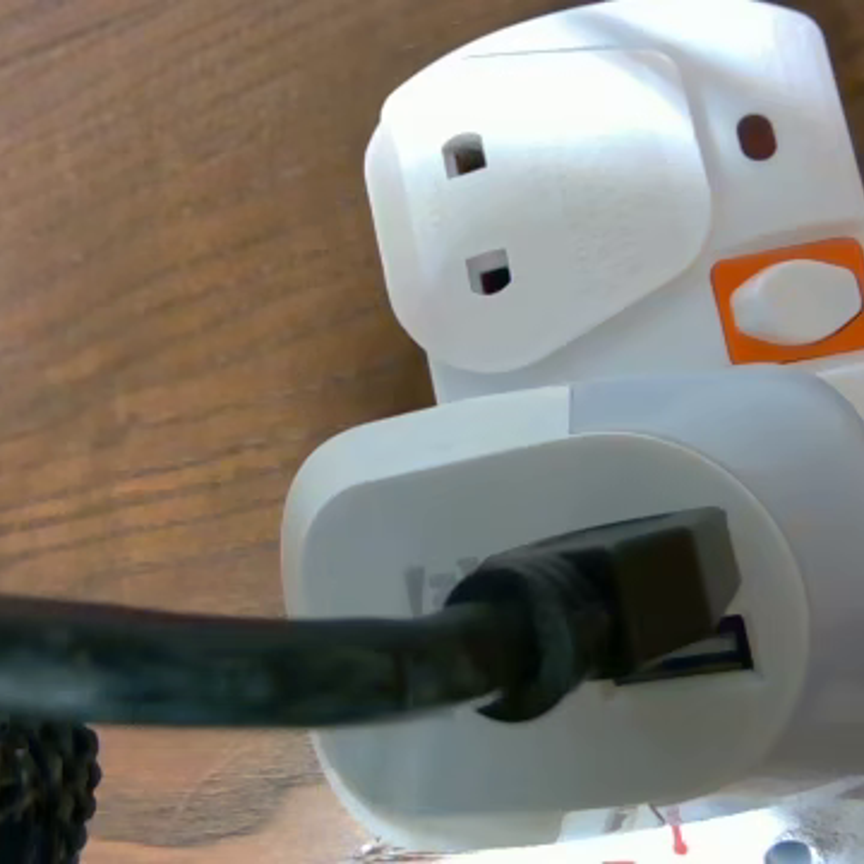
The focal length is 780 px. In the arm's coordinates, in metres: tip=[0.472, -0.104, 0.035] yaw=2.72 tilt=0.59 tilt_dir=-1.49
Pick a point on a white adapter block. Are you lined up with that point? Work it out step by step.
White adapter block: at (454, 481)
Where the gripper would land: (442, 714)
Gap right in the image ≈ 0.006 m
Gap up in the image ≈ 0.029 m
Image right, in the arm's axes = (cos(yaw), sin(yaw)) = (cos(2.72), sin(2.72)) = (-0.912, 0.409)
Image up, in the arm's axes = (-sin(yaw), cos(yaw)) = (-0.409, -0.912)
Move = gap right × image right + gap up × image up = 0.006 × (-0.912, 0.409) + 0.029 × (-0.409, -0.912) = (-0.017, -0.024) m
Goal = tip + move = (0.472, -0.104) + (-0.017, -0.024) = (0.455, -0.128) m
Length of the move = √((-0.017)² + (-0.024)²) = 0.029 m
Lined up (within 0.02 m)? 0.029 ≥ 0.02, so no
